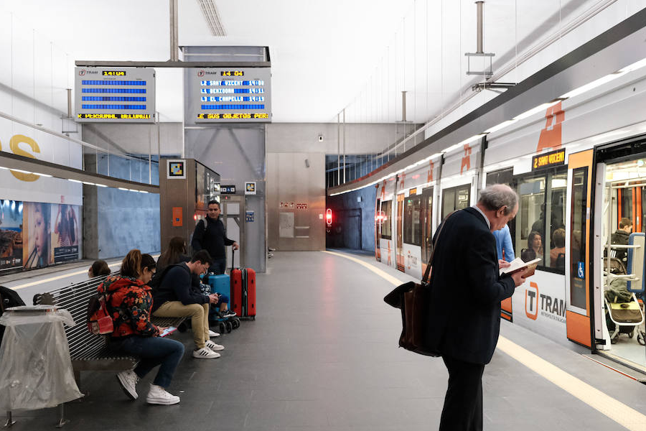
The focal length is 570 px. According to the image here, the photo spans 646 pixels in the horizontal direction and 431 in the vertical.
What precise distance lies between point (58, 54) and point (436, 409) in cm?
1252

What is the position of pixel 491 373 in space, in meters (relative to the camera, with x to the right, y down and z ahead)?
(1.50, 1.41, 4.97)

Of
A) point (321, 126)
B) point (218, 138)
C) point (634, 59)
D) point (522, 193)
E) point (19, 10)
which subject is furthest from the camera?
point (321, 126)

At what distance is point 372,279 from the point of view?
13.4 meters

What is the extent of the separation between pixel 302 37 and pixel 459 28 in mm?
3349

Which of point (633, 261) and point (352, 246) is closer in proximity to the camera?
point (633, 261)

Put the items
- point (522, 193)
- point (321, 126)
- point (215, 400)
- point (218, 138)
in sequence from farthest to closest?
point (321, 126), point (218, 138), point (522, 193), point (215, 400)

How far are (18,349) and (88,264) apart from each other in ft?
55.8

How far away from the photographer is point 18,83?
51.5 ft

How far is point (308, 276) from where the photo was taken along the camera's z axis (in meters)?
14.3

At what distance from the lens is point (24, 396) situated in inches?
149

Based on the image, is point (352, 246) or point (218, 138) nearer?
point (218, 138)

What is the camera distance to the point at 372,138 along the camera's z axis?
23760mm

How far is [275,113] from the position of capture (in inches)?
871

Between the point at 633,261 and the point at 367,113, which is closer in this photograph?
the point at 633,261

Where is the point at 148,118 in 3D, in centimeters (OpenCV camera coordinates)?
(-276, -153, 925)

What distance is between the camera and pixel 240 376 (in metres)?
5.08

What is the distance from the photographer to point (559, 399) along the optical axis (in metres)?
4.23

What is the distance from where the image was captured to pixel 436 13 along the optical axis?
395 inches

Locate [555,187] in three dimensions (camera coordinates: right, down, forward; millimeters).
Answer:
(2557, -300, 6198)

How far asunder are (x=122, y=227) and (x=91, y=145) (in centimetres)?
493

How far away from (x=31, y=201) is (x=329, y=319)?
12480 mm

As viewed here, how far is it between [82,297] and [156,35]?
8.60 metres
